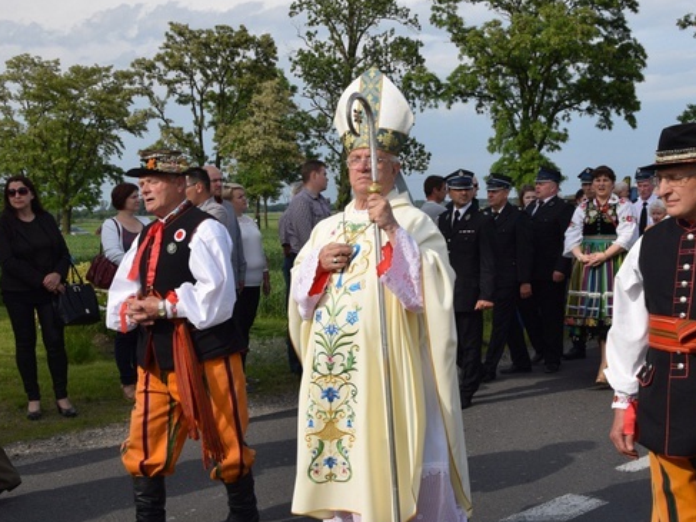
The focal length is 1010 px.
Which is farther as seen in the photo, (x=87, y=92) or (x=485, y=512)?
(x=87, y=92)

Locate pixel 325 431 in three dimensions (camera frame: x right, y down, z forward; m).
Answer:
(-0.10, 0.76, 4.56)

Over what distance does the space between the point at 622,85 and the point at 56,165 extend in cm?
3232

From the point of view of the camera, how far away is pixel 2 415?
28.1 ft

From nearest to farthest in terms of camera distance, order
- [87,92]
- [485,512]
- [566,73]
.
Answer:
[485,512]
[566,73]
[87,92]

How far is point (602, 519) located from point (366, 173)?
2.37 meters

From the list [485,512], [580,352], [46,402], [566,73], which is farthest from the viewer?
[566,73]

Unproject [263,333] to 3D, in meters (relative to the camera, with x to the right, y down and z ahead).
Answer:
(-1.10, 0.96, 13.38)

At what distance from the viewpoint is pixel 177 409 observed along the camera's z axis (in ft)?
17.1

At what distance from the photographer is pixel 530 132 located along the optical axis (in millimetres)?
42060

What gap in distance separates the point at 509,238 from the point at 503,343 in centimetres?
106

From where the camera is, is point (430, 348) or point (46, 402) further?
point (46, 402)

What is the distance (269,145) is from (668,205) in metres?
47.1

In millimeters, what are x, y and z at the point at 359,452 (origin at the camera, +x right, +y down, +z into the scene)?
(51, 837, 4435)

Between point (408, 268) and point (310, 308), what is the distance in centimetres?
54

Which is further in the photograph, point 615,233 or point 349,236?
point 615,233

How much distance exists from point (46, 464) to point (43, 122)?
5391cm

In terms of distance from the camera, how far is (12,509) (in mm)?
6038

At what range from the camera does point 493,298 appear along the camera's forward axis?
31.2ft

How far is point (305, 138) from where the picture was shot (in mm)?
50633

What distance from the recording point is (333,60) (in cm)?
4056

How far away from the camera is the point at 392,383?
4446 mm

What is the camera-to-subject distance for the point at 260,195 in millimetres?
57274
